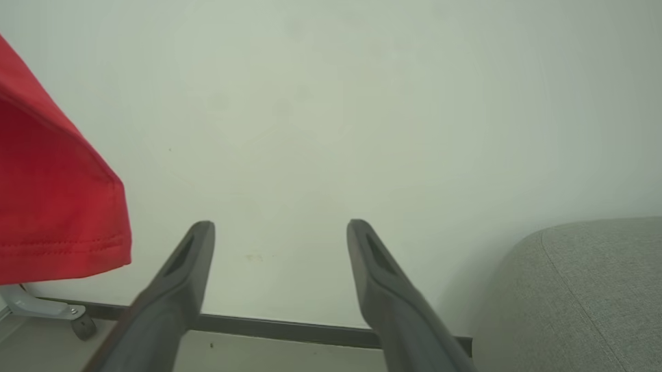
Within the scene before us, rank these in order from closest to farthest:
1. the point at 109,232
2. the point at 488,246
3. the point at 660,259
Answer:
the point at 109,232
the point at 660,259
the point at 488,246

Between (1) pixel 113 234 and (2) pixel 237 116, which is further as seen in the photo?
(2) pixel 237 116

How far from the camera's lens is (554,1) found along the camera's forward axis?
400 millimetres

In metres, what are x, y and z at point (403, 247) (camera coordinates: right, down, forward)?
(0.116, 0.099, 0.552)

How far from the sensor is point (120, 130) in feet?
1.790

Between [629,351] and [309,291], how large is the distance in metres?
0.454

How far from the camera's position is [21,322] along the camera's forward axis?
742 mm

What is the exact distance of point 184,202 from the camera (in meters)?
0.582

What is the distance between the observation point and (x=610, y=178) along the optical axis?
18.16 inches

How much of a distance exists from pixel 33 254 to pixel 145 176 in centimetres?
47.7

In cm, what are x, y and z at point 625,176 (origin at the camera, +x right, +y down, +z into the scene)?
(36.8, -1.1, 45.7)

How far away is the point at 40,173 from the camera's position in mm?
140

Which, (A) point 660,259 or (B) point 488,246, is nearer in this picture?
(A) point 660,259

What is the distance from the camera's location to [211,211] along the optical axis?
1.908ft

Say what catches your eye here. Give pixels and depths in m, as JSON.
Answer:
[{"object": "caster", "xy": [83, 327], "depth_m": 0.681}]

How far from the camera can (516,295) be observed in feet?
1.281

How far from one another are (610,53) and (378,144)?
0.883 ft

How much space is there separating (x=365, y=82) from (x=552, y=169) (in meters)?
0.267
